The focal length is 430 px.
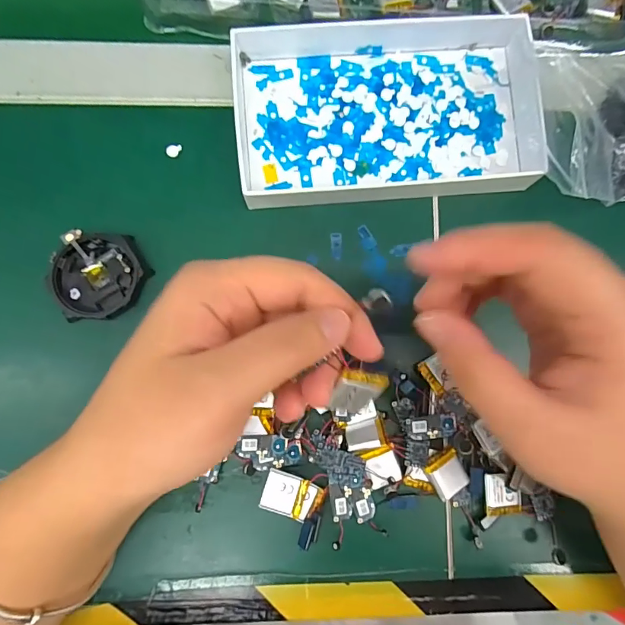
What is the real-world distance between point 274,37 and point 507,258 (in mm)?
205

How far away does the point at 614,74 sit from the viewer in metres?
0.266

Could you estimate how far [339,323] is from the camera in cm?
15.6

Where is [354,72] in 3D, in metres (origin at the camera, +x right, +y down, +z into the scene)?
(0.026, -0.150, 0.272)

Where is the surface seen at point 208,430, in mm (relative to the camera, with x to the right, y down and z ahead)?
(-32, 37, 133)

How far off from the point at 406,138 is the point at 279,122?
0.262 ft

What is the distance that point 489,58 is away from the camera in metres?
0.275

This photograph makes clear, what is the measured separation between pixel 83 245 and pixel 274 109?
0.141 meters

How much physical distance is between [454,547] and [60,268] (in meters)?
0.276

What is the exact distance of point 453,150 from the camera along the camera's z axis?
26.8 cm

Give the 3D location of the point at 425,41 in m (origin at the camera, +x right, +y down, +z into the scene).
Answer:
(0.071, -0.170, 0.272)

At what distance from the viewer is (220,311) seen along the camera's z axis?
0.497 ft

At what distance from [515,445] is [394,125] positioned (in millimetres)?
203

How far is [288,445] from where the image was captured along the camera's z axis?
240 millimetres

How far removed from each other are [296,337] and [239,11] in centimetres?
24.6

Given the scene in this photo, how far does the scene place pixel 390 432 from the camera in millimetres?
249

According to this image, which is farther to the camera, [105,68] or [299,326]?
[105,68]

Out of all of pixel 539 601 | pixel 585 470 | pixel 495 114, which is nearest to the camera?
pixel 585 470

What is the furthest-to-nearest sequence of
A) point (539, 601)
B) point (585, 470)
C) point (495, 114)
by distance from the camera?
point (495, 114)
point (539, 601)
point (585, 470)

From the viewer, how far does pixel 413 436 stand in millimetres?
235

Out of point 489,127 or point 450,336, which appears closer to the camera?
point 450,336

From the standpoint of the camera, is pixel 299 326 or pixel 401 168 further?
pixel 401 168

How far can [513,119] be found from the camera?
271mm
